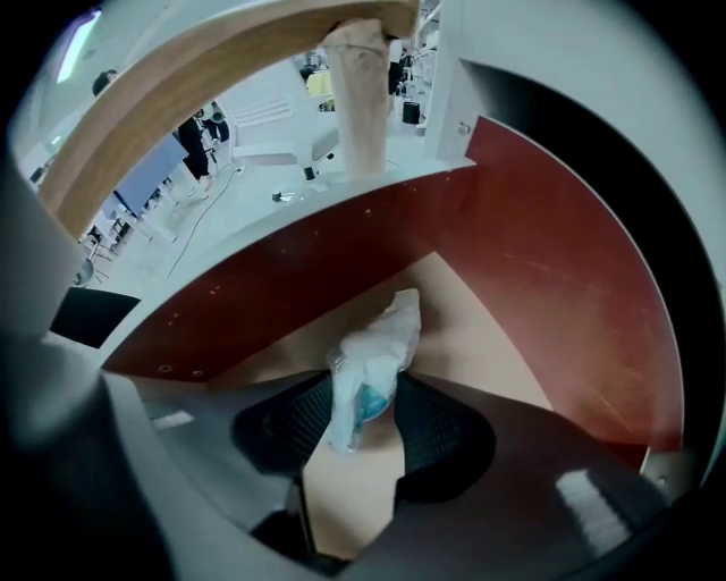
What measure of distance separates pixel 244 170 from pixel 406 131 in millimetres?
1674

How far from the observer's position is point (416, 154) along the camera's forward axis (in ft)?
3.780

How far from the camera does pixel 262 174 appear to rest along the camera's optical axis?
42.86 inches

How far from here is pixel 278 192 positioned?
948 mm

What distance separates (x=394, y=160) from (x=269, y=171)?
969 mm

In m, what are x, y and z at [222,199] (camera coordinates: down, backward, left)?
(-0.685, -1.016, 1.096)

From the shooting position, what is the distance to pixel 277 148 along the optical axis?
1.490 ft

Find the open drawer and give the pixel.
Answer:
[487, 330]

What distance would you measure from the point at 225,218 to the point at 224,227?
92 millimetres

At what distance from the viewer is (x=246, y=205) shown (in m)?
0.938

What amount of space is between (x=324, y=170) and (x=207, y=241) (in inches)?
34.24

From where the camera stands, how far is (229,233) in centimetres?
84.0

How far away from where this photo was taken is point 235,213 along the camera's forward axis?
91.5 cm

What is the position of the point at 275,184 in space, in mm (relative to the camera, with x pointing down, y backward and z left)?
(-708, -994, 612)

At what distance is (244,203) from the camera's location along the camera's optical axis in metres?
0.951
